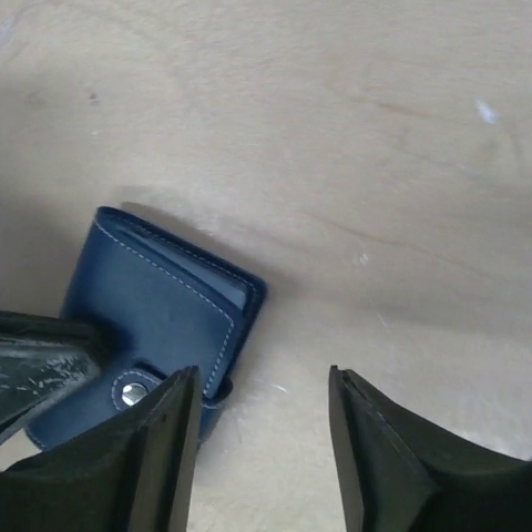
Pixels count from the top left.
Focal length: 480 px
Do we move right or left to line up with the card holder at (170, 299)?
left
How far in front of the tool tip does the card holder at (170, 299) sit along the gripper's pointing direction, ignoring sideways offset (meters)? Round it.
0.04
